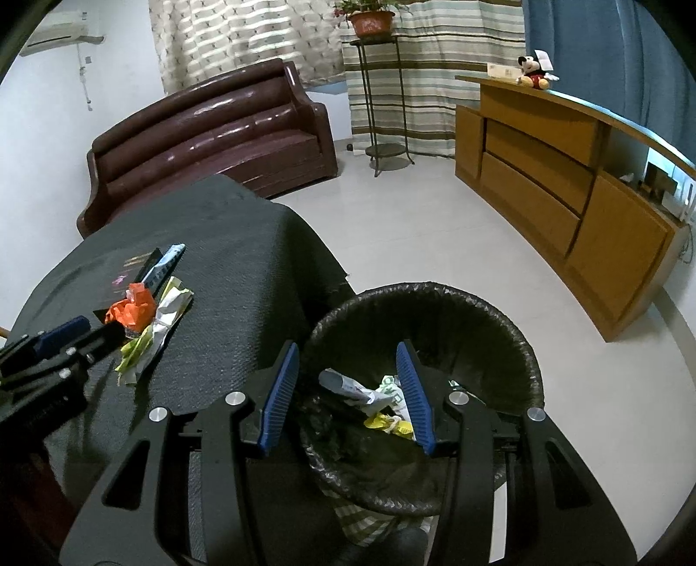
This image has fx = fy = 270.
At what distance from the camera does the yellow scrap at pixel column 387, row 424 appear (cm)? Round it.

29 cm

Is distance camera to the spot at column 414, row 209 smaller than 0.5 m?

No

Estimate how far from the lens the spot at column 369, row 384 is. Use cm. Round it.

31 cm

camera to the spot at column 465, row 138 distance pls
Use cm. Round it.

122 cm

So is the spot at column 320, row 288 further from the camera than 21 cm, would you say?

Yes

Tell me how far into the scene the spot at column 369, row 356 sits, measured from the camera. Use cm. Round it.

31 cm

